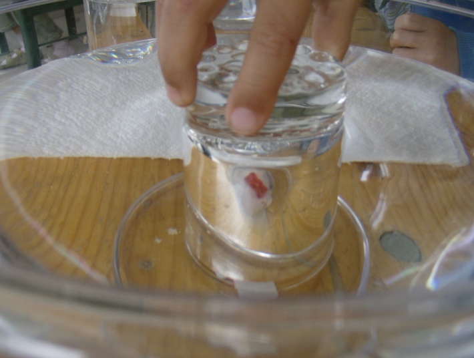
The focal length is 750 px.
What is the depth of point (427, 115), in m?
0.379
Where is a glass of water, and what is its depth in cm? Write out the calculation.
Location: (264, 174)
Endpoints: (252, 288), (300, 46)
Apparent size = sqrt((300 - 252)**2 + (288 - 46)**2) = 247 px
True size ~ 9.5 cm
Depth = focal length * true size / apparent size = 750 * 9.5 / 247 = 28.8 cm
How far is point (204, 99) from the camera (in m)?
0.277
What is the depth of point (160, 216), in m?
0.324
